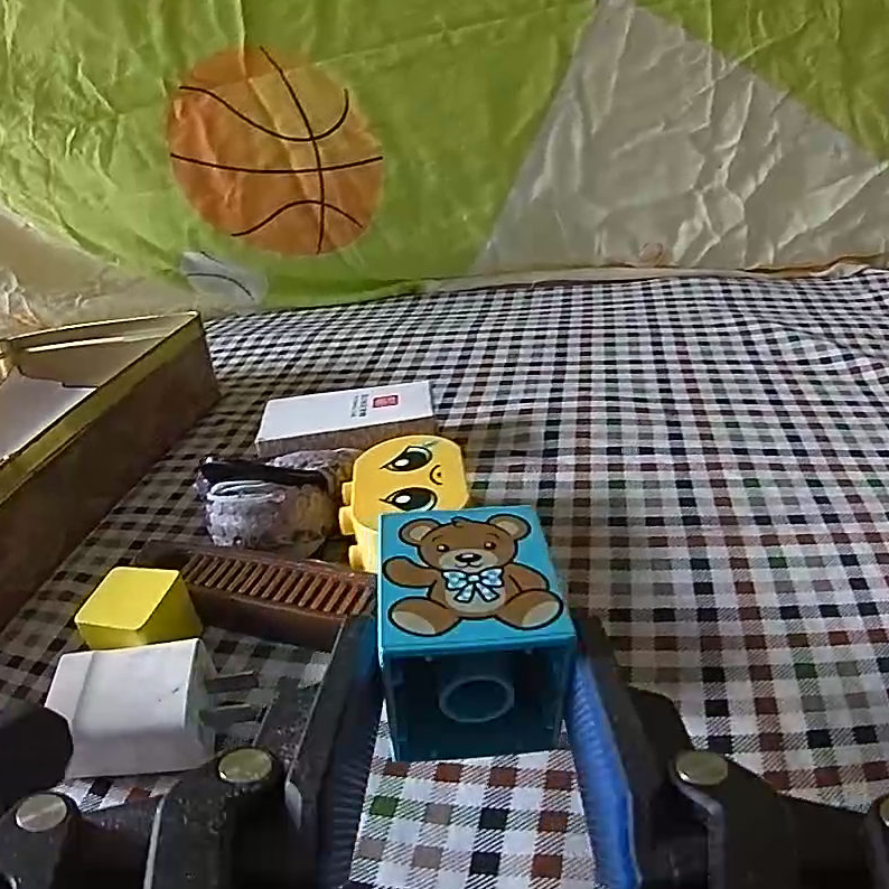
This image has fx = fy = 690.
**Suppose the blue bear block at pixel 474,618 were placed in the yellow cube at pixel 138,608's spot. Would it appear larger in the camera image than it does now?
Options: yes | no**
no

**Suppose a cable pulls the blue bear block at pixel 474,618 and the yellow cube at pixel 138,608 toward the lens at the same speed. Does the blue bear block at pixel 474,618 arrive first?
Options: yes | no**
yes

**A box must be placed so both the blue bear block at pixel 474,618 and the yellow cube at pixel 138,608 are to its right in the image. Which one should it sit just beside, the yellow cube at pixel 138,608 or the blue bear block at pixel 474,618?
Options: the blue bear block | the yellow cube**
the yellow cube

**If someone named the wrong side of the brown comb for the yellow cube at pixel 138,608 from the camera's view, which side would a correction say: left or right?
Options: right | left**
left

**If the white block at pixel 132,704 were pushed sideways toward the image's middle, would it go right or left?
Options: right | left**
right

